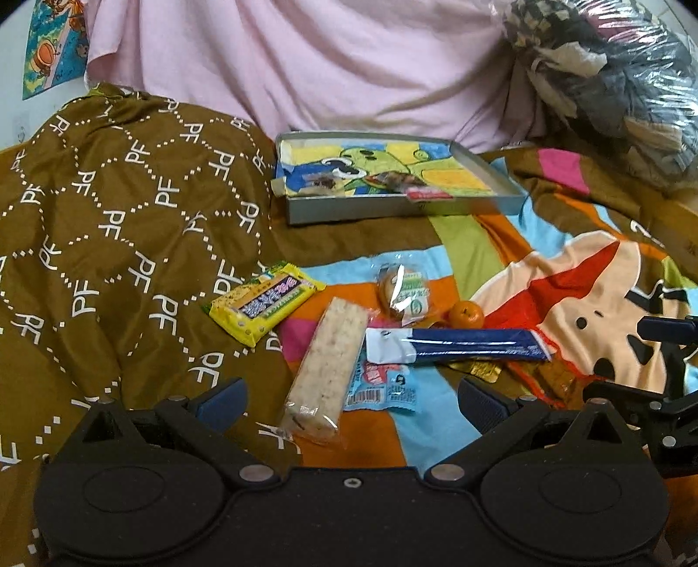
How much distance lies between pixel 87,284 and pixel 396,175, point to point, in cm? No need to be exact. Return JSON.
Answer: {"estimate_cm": 39}
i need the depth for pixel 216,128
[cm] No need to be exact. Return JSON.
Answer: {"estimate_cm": 33}
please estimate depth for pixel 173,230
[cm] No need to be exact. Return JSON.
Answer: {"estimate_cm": 28}
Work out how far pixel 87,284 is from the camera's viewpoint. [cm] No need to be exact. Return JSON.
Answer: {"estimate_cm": 19}
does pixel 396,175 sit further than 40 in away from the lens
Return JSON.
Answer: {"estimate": false}
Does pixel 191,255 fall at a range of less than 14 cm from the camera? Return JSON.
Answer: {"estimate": false}
